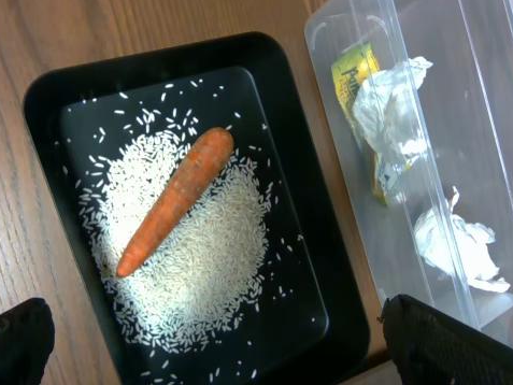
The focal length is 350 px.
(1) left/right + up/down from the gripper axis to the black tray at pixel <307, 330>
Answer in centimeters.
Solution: 8.0 cm to the right, then 17.0 cm down
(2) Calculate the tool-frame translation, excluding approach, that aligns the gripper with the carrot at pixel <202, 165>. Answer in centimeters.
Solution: 0.9 cm to the left, then 2.1 cm down
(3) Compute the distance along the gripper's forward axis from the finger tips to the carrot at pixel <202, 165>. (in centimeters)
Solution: 16.3 cm
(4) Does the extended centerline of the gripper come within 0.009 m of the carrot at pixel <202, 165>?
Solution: no
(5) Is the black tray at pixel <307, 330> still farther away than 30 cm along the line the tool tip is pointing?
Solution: no
